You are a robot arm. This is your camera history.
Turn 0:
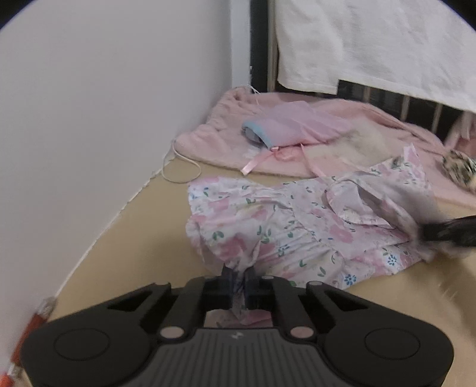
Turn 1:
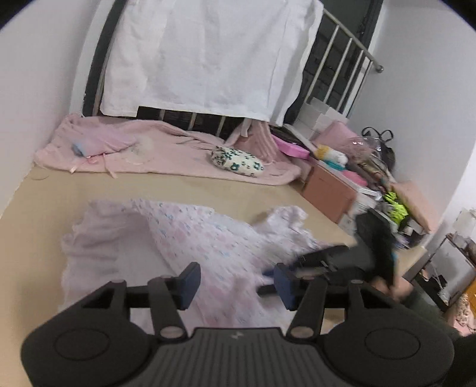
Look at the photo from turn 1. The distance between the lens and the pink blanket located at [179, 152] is sixty-seven centimetres.
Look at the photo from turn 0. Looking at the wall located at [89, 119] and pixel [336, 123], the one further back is pixel [336, 123].
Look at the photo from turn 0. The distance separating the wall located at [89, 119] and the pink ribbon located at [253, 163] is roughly twenty-one centimetres.
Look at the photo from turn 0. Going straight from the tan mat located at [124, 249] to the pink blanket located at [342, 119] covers thirty-nine centimetres.
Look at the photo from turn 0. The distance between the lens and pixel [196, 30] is thirty-one centimetres.
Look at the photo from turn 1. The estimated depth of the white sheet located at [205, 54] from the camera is sixty-three centimetres.
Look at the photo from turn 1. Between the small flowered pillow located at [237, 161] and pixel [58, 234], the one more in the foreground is pixel [58, 234].
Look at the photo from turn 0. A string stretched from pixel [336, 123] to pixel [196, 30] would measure thirty-two centimetres.
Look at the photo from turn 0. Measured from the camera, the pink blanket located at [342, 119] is thirty-four centimetres away.
